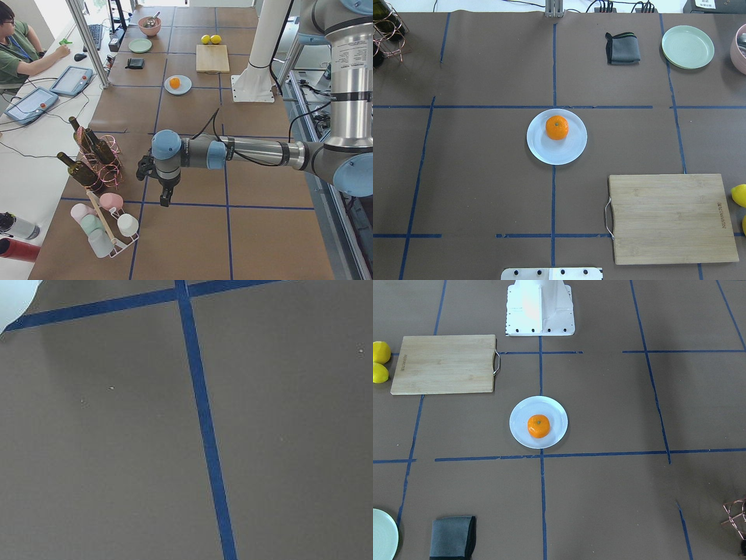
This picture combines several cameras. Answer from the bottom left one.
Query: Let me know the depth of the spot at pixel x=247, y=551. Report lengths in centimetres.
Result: Around 38.6 cm.
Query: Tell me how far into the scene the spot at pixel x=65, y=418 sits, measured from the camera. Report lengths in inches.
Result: Around 14.8 in.
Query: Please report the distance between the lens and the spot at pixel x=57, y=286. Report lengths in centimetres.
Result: Around 36.8 cm.
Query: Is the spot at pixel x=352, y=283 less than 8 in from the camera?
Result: No.
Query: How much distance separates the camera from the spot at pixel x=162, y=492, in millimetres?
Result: Around 381 mm.
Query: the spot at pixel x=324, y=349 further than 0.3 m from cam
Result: Yes.
